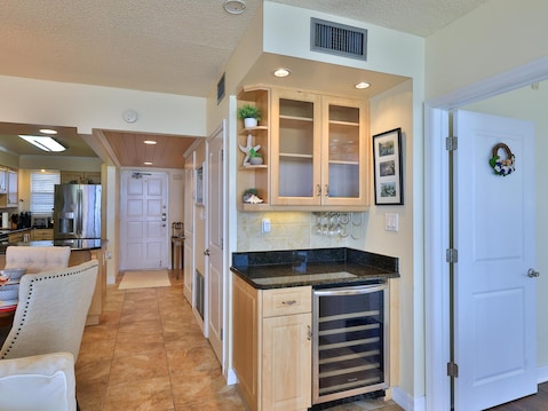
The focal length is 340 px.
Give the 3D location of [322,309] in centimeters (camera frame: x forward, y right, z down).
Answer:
(217, 31, 67)

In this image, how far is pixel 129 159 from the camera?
582 centimetres

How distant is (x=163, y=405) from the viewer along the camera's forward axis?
228 cm

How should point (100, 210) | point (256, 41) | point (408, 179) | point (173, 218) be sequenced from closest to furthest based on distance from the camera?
1. point (256, 41)
2. point (408, 179)
3. point (100, 210)
4. point (173, 218)

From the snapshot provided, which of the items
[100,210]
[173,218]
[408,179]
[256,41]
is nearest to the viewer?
[256,41]

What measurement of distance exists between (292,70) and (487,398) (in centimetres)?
251

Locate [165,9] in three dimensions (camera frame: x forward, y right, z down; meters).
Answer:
(1.90, -0.62, -1.12)

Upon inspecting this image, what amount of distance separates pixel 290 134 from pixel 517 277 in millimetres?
1888

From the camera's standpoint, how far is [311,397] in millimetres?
2132

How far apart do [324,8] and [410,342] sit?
217cm

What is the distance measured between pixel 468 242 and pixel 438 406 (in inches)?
42.3

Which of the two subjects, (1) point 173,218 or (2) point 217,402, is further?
(1) point 173,218

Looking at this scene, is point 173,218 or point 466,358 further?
point 173,218

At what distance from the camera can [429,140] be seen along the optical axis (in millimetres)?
2219

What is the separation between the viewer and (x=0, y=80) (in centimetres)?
282

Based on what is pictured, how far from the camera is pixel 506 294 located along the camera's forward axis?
235 centimetres

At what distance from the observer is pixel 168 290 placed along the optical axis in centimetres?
534

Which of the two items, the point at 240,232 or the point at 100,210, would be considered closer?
the point at 240,232

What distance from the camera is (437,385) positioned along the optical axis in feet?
7.17

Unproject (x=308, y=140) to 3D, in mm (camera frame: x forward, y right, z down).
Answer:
(2492, 252, -483)

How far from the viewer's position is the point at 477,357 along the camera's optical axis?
7.35 ft

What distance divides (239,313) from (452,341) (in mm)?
1438

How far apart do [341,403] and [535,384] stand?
1.45 m
